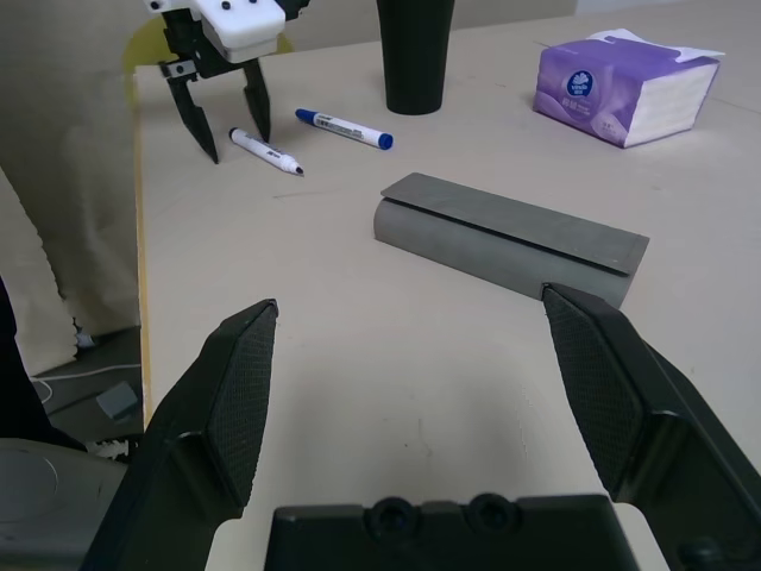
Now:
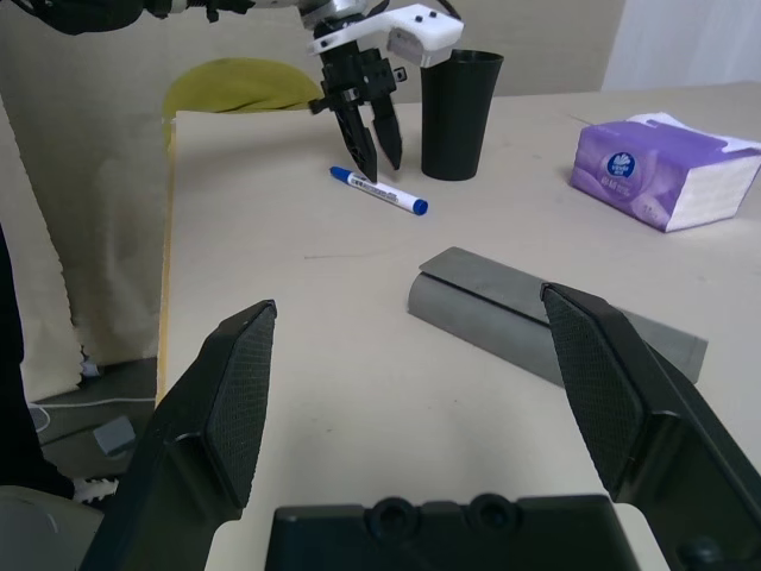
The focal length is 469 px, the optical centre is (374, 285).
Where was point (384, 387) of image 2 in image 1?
[354, 305]
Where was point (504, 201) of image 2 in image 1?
[469, 130]
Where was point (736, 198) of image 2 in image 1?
[692, 109]
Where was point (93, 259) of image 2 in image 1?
[72, 231]
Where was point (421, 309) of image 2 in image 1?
[387, 234]
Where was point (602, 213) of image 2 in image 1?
[564, 134]
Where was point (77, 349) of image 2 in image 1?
[70, 321]
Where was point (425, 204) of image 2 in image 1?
[389, 137]
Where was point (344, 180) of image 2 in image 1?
[309, 121]
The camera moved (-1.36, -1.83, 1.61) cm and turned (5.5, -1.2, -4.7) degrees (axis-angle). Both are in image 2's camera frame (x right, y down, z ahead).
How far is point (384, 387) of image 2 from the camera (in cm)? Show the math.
Same point in image 1: (354, 305)
Lens distortion: small
With the camera's turn undone = (354, 305) rotated by (-5.5, 1.2, 4.7) degrees = (360, 349)
Parallax in y = 349 − 387 = -38 px
Pixels from centre = 349 − 285 = 64 px
Depth = (focal length × move down − pixels from centre × move ahead) ÷ parallax = (469 × (-1.83) − 64 × 1.61) ÷ (-38) = (-858.27 − 103.04) ÷ (-38) = -961.31 ÷ (-38) = 25.3 cm
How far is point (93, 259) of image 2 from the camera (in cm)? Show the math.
Same point in image 1: (72, 231)
Lens distortion: small
With the camera's turn undone = (72, 231) rotated by (-5.5, 1.2, 4.7) degrees = (92, 253)
Parallax in y = 253 − 259 = -6 px, too small to triangulate
Estimated depth ≈ 111.6 cm
